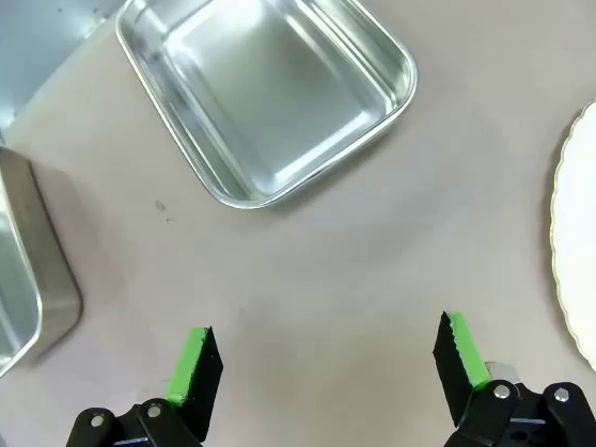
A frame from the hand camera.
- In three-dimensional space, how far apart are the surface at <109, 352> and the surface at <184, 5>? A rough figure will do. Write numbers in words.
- two hundred sixty-seven millimetres
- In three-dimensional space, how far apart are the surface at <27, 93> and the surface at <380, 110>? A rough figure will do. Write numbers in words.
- two thousand seventy millimetres
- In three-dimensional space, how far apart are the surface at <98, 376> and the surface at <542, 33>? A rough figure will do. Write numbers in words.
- four hundred thirty millimetres
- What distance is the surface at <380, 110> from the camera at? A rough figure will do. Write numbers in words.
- two hundred thirty-eight millimetres
